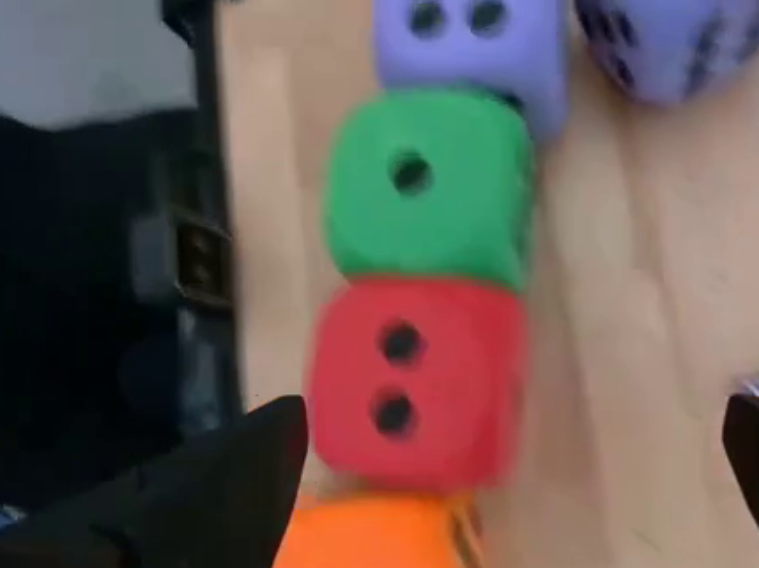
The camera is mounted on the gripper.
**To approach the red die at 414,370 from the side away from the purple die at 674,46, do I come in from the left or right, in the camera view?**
Left

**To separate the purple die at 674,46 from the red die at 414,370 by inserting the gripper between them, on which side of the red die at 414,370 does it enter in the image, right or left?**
Right

